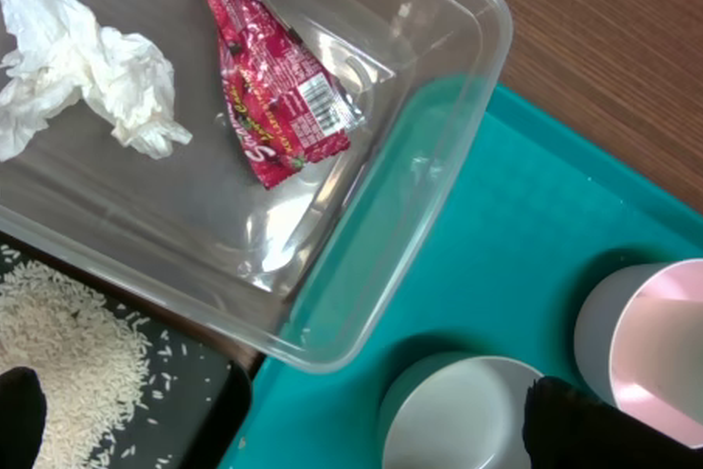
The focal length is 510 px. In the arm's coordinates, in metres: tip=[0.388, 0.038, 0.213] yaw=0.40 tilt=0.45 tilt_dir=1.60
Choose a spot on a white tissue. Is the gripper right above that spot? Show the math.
White tissue: at (76, 61)
Going straight down, the gripper lands at: (223, 259)
Error right in the image ≈ -0.073 m
Error up in the image ≈ 0.102 m
Image right, in the arm's axes = (cos(yaw), sin(yaw)) = (cos(0.40), sin(0.40)) = (0.921, 0.389)
Image up, in the arm's axes = (-sin(yaw), cos(yaw)) = (-0.389, 0.921)
Move = error right × image right + error up × image up = -0.073 × (0.921, 0.389) + 0.102 × (-0.389, 0.921) = (-0.107, 0.066) m
Target = tip + move = (0.388, 0.038) + (-0.107, 0.066) = (0.281, 0.104) m
Length of the move = √((-0.107)² + 0.066²) = 0.126 m
Lined up (within 0.02 m)? 0.126 ≥ 0.02, so no
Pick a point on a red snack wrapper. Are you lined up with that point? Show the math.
Red snack wrapper: at (290, 111)
Going straight down, the gripper lands at: (223, 259)
Error right in the image ≈ 0.036 m
Error up in the image ≈ 0.087 m
Image right, in the arm's axes = (cos(yaw), sin(yaw)) = (cos(0.40), sin(0.40)) = (0.921, 0.389)
Image up, in the arm's axes = (-sin(yaw), cos(yaw)) = (-0.389, 0.921)
Move = error right × image right + error up × image up = 0.036 × (0.921, 0.389) + 0.087 × (-0.389, 0.921) = (-0.001, 0.094) m
Target = tip + move = (0.388, 0.038) + (-0.001, 0.094) = (0.387, 0.132) m
Length of the move = √((-0.001)² + 0.094²) = 0.094 m
Lined up (within 0.02 m)? 0.094 ≥ 0.02, so no
